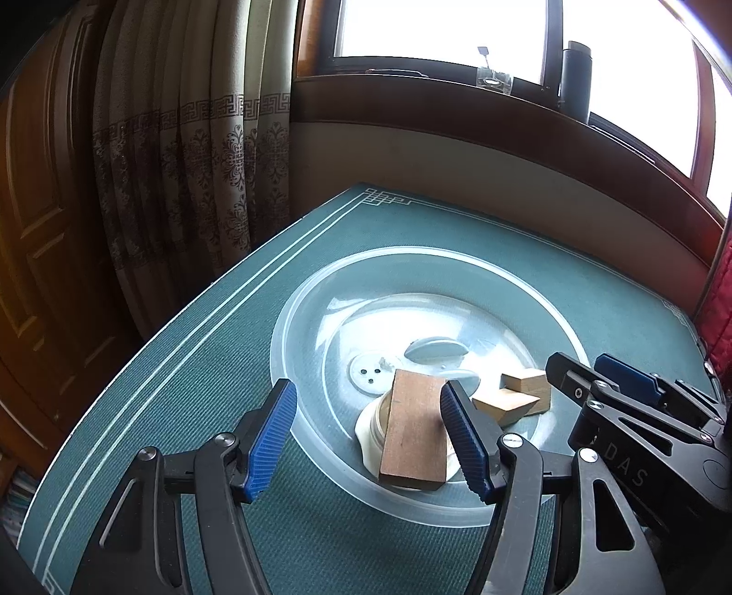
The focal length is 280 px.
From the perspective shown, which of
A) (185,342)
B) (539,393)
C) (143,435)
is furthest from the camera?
(185,342)

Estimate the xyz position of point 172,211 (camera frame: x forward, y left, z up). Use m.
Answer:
(0.611, 0.538, 0.274)

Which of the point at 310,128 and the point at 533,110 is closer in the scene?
the point at 533,110

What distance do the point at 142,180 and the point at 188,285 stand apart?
1.260 ft

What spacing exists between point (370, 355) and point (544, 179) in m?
0.46

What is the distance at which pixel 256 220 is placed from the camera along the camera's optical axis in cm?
61.5

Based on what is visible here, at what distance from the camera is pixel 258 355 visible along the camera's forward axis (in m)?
0.18

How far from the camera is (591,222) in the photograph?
38.7 centimetres

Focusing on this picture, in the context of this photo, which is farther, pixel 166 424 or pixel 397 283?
pixel 397 283

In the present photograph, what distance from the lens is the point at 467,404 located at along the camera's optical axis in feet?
0.31

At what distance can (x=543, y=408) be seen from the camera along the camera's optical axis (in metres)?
0.16

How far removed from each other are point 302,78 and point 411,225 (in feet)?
1.44

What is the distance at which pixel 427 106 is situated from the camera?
0.40 m

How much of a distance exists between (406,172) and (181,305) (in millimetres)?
815

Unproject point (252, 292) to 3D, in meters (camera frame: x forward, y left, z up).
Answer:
(0.235, 0.101, 0.015)

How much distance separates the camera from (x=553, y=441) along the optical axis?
0.14 metres

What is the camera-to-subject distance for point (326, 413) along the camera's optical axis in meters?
0.15

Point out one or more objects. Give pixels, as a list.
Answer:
- glass (494, 80)
- dark flask (576, 78)
